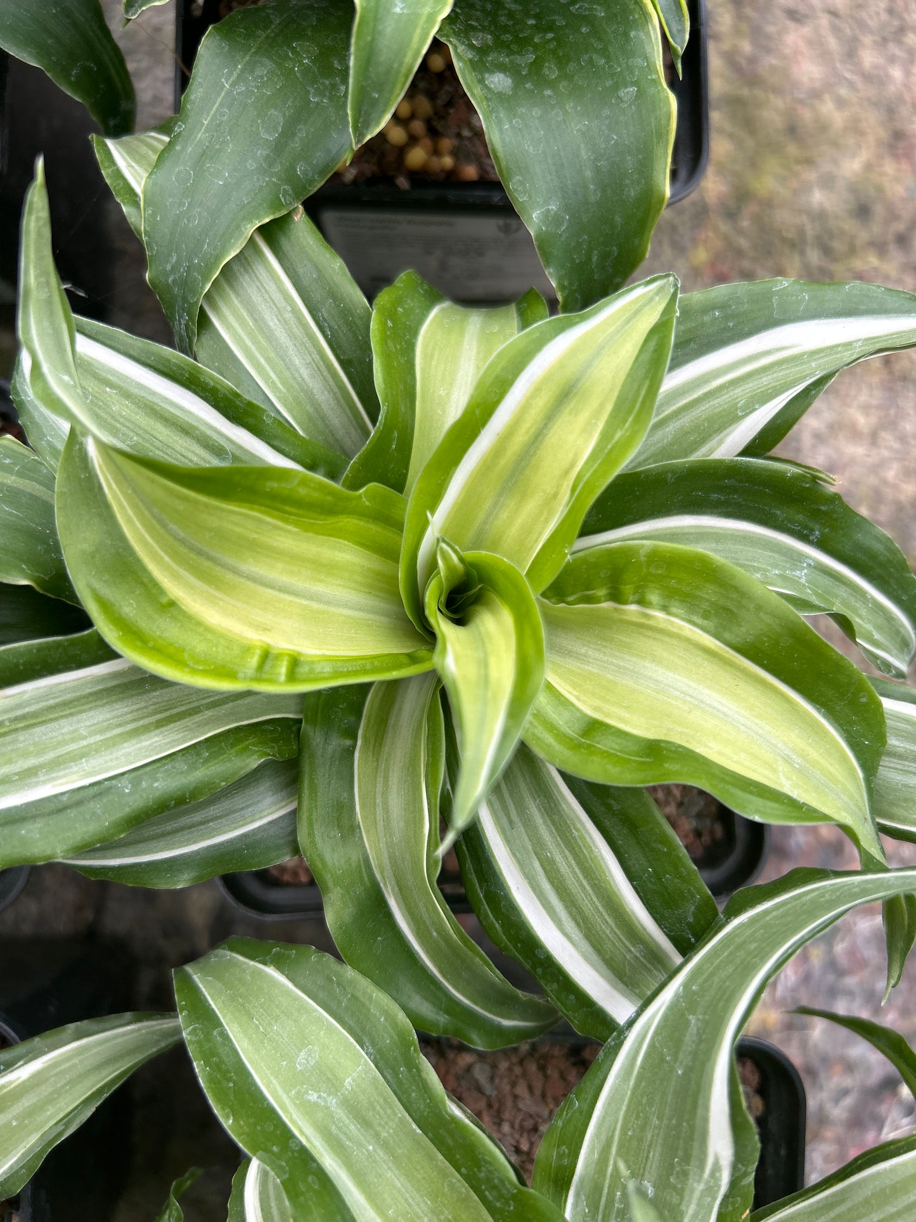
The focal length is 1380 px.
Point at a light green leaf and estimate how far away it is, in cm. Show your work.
Pixel: (237, 569)
Edge pixels: (58, 519), (424, 639)
Apparent size = √((424 − 58)² + (639 − 519)²) = 385 px
Real size ≈ 6.4 cm
Distance from the camera = focal length × real size ÷ apparent size = 1380 × 6.4 ÷ 385 = 22.9 cm
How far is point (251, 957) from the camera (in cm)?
26.6
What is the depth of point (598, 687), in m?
0.25
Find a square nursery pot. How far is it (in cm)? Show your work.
Pixel: (568, 1057)
Edge pixels: (436, 1072), (802, 1123)
Apparent size = √((802 − 436)² + (1123 − 1072)²) = 370 px
Real size ≈ 9.2 cm
Distance from the camera = focal length × real size ÷ apparent size = 1380 × 9.2 ÷ 370 = 34.3 cm
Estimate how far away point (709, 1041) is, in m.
0.24
